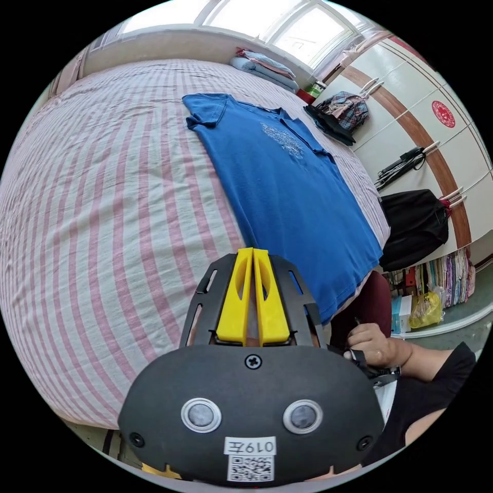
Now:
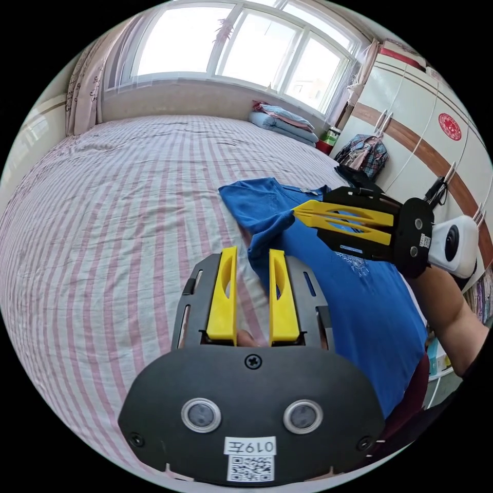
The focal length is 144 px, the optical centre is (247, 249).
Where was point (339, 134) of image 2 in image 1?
[324, 88]
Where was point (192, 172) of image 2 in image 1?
[164, 91]
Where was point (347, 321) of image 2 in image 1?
[269, 168]
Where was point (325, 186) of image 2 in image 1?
[280, 109]
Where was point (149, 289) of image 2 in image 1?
[122, 137]
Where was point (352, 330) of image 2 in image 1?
[274, 176]
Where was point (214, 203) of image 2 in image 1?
[177, 104]
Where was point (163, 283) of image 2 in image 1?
[132, 133]
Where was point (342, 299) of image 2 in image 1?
[265, 155]
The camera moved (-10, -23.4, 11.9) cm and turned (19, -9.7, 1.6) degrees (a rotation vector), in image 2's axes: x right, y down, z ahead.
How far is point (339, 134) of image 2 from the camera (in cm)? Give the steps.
Same point in image 1: (324, 88)
Lens distortion: too large to triangulate
Depth by eye ≈ 173.9 cm
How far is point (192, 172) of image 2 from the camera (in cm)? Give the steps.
Same point in image 1: (164, 91)
Lens distortion: too large to triangulate
Depth by eye ≈ 41.1 cm
